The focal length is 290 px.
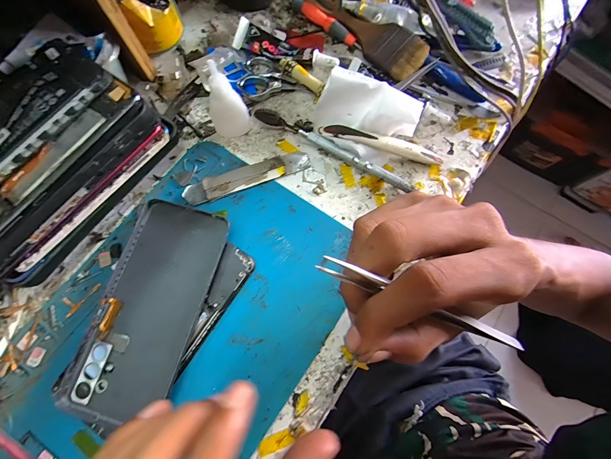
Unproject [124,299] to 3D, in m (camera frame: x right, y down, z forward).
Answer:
(-0.142, 0.054, 0.225)

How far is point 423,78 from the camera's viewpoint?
11.96 inches

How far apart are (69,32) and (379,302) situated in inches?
12.50

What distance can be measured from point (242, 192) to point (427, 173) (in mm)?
173

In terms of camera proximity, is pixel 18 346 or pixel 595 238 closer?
pixel 18 346

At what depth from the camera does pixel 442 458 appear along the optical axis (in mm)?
318

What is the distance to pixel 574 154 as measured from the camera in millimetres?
1015

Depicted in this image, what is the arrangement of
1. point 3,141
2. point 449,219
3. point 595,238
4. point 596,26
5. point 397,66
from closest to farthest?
point 449,219 → point 3,141 → point 397,66 → point 596,26 → point 595,238

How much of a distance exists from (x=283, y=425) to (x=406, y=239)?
179 mm

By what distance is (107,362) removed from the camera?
0.212 m

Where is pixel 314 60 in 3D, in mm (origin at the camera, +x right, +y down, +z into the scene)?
(9, -171, 290)

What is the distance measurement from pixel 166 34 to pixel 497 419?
57.7cm

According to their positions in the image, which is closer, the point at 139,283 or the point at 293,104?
the point at 139,283

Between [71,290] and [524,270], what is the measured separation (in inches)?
11.99

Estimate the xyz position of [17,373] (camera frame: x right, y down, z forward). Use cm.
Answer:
(-21.8, 10.8, 21.7)

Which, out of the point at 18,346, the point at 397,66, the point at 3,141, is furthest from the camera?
the point at 397,66

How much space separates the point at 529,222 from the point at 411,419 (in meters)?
1.182

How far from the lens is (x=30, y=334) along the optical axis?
22.6cm

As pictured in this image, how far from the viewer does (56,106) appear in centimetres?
19.3

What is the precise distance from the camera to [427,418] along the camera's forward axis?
371mm

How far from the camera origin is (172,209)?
242mm

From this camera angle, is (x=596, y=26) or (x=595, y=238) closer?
(x=596, y=26)

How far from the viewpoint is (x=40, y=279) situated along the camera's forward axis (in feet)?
0.728
